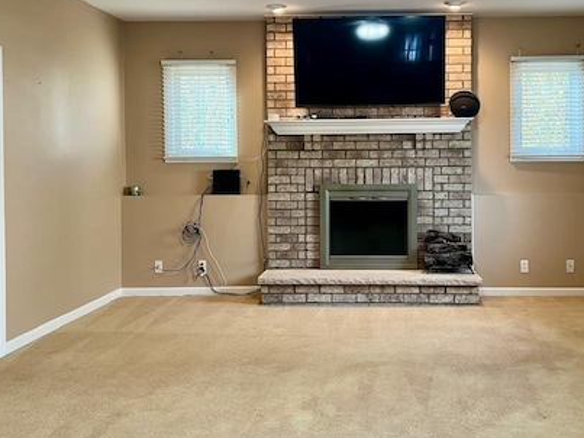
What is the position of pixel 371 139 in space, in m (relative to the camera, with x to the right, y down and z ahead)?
(0.77, -0.76, 5.72)

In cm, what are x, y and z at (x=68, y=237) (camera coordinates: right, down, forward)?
(-180, 14, 519)

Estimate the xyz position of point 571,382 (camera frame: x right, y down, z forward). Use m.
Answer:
(1.63, 0.95, 3.45)

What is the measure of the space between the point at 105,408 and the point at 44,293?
1.76 metres

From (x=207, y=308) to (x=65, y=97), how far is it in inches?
83.8

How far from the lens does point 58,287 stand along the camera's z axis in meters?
5.07

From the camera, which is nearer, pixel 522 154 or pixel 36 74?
pixel 36 74

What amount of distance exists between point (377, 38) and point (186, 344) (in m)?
3.16

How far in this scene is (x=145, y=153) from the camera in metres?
6.17

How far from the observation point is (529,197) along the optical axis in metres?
5.59

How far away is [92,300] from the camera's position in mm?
5617

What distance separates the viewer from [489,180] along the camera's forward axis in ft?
18.7

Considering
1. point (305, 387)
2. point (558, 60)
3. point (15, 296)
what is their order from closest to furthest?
point (305, 387)
point (15, 296)
point (558, 60)

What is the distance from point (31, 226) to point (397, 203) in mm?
3088

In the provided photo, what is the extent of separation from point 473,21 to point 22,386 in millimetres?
4695

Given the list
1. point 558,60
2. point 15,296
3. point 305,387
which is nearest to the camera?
point 305,387

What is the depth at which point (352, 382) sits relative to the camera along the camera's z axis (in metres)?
3.61

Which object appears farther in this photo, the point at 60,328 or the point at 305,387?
the point at 60,328

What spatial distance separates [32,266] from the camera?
15.5ft

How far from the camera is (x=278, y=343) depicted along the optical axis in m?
4.43

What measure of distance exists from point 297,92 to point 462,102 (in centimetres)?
156

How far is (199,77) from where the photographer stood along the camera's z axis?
236 inches

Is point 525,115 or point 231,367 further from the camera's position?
point 525,115
